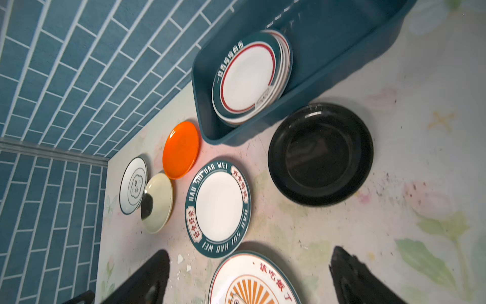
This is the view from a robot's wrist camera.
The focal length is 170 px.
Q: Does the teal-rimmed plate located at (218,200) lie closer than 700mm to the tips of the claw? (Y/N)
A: Y
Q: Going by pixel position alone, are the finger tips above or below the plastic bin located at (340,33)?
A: below
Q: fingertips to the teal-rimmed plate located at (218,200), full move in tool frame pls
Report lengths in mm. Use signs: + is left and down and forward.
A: [58, 154, 232]
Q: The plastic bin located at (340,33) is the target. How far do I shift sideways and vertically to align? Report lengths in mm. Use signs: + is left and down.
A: [-162, -135]
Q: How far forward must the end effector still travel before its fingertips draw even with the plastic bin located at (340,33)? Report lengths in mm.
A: 285
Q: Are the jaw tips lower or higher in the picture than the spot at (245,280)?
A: higher
